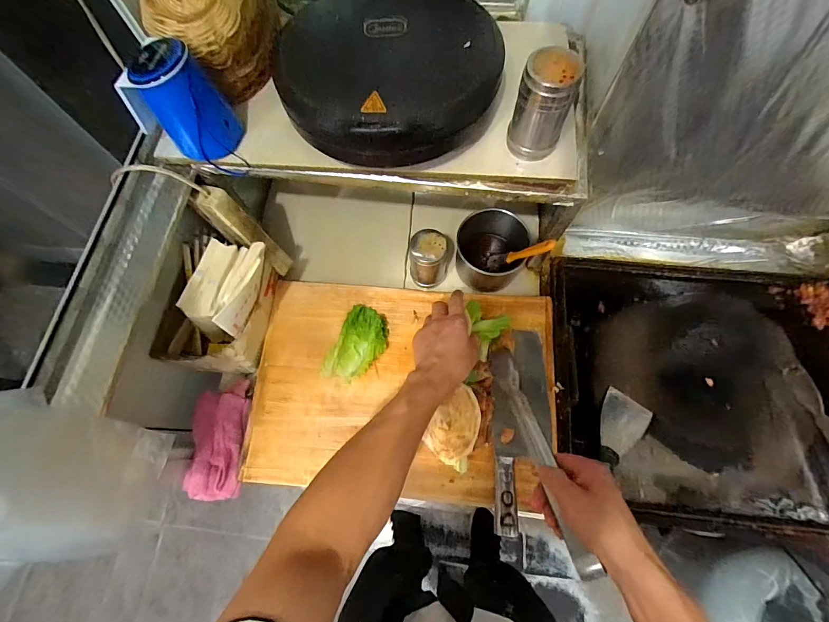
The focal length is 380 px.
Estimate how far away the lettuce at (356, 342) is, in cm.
63.5
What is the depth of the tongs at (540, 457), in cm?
47.5
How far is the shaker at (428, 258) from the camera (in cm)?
65.9
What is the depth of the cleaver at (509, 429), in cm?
59.5
